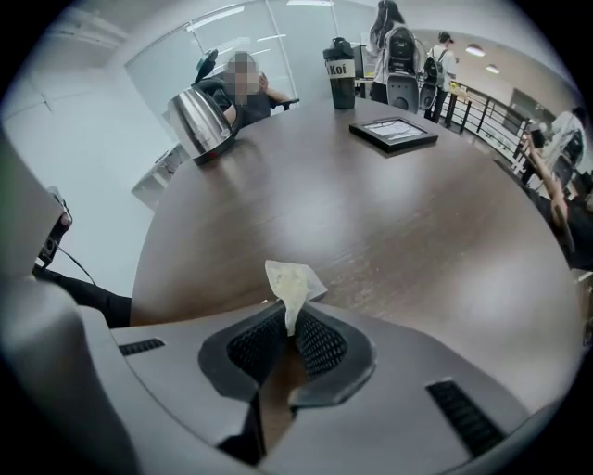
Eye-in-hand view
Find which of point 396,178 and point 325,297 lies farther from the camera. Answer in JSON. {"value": "point 396,178"}
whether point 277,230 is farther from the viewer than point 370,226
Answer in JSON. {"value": true}
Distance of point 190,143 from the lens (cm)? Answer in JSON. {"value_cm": 30.6}
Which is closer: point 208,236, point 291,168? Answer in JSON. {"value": "point 208,236"}
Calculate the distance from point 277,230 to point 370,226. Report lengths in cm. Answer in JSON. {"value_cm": 9.8}
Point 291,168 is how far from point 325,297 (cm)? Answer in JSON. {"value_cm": 19.1}
